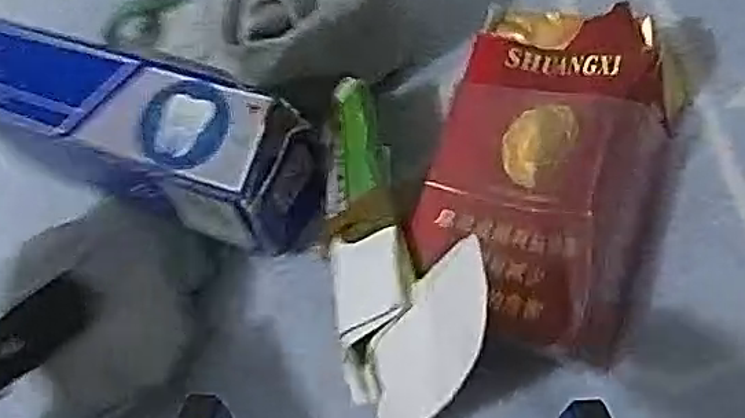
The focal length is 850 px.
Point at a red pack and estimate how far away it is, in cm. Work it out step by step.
Position in the image: (561, 117)
Endpoints: (440, 136), (657, 197)
Size in the image = sqrt((657 - 440)^2 + (197 - 136)^2) = 225 px
Real size ≈ 5.8 cm
Depth = focal length * real size / size in the image = 850 * 5.8 / 225 = 21.9 cm
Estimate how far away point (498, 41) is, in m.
0.223
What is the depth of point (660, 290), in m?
0.195
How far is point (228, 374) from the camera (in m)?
0.261
